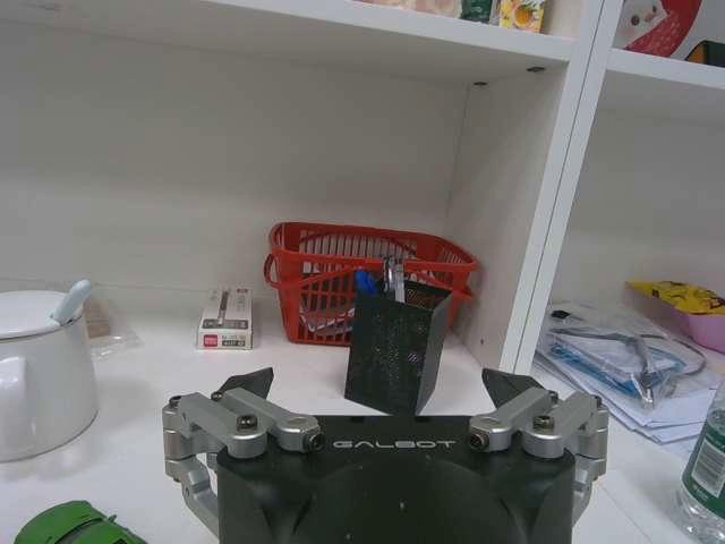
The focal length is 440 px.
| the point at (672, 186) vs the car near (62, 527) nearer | The car near (62, 527) |
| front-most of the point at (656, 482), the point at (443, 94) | The point at (656, 482) |
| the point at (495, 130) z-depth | 20.9 inches |
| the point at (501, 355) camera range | 18.9 inches |
